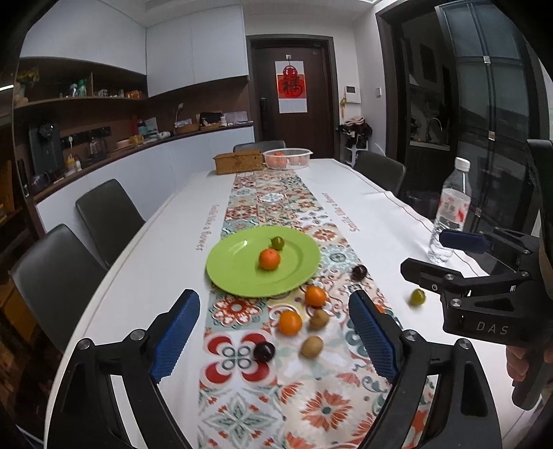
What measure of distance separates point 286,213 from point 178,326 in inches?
21.09

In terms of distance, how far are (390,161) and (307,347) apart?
0.80 metres

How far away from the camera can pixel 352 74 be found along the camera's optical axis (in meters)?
1.81

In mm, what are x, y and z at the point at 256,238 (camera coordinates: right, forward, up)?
(-40, 480, -8)

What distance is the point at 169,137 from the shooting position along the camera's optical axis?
1853 mm

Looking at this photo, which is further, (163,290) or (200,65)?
(200,65)

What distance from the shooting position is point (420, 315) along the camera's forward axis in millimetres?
263

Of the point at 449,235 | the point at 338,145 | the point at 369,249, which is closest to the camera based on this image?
the point at 449,235

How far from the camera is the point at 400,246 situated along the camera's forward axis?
1.389 ft

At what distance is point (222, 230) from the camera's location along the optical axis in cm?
55.0

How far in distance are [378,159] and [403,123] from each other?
4.179ft

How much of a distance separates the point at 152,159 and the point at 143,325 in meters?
1.68

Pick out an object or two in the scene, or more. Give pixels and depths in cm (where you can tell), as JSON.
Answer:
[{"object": "water bottle", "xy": [449, 210]}, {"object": "wicker box", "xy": [238, 161], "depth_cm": 105.9}, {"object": "small green fruit", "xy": [277, 242], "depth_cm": 43.6}, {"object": "green plate", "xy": [238, 276], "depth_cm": 38.1}]

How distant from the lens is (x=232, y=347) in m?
0.26

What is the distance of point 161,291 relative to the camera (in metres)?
0.36

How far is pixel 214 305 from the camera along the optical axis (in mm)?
331

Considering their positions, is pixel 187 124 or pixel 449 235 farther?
pixel 187 124

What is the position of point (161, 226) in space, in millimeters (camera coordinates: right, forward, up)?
(-361, 612, 28)
